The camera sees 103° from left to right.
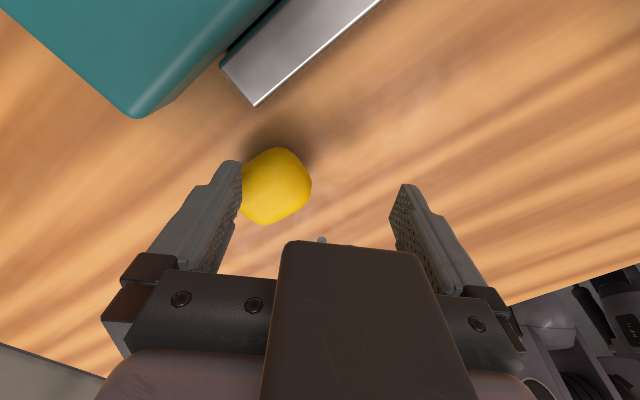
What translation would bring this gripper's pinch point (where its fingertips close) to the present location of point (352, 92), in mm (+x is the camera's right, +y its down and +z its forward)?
(23, -72, 25)

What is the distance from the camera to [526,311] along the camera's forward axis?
20.67 inches

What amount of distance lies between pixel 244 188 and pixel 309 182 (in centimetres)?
4.8

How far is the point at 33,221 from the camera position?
0.816 ft

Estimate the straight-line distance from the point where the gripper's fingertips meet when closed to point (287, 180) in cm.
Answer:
3.1

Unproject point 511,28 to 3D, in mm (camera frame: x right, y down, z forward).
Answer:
(121, -109, 162)

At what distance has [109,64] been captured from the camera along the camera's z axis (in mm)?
127

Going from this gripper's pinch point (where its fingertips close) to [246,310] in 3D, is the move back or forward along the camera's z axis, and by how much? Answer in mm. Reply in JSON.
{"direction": "back", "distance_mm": 95}

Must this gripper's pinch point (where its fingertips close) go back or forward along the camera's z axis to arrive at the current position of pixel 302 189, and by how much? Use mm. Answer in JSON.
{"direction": "forward", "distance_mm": 27}

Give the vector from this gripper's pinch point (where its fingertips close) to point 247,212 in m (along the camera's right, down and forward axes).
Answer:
(-0.054, 0.014, 0.032)

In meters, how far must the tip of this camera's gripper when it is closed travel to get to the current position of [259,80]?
0.082

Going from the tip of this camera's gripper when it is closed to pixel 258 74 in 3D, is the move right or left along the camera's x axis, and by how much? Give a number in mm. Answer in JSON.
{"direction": "left", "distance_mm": 39}

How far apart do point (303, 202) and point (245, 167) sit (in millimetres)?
50

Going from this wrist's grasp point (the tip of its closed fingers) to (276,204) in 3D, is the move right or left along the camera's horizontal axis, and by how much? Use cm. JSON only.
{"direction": "left", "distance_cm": 3.2}

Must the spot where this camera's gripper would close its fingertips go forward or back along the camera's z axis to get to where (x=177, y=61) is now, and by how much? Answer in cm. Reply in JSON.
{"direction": "back", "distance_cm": 3.1}

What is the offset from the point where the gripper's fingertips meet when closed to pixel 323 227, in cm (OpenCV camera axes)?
(0.3, 3.3, 9.8)

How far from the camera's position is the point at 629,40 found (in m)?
0.166

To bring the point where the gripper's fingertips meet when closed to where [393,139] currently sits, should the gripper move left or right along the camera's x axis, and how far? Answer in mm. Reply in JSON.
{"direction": "right", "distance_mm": 58}

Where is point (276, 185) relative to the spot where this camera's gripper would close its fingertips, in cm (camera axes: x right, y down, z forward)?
(-3.0, -0.5, 1.8)

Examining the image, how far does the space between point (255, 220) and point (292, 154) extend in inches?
2.27
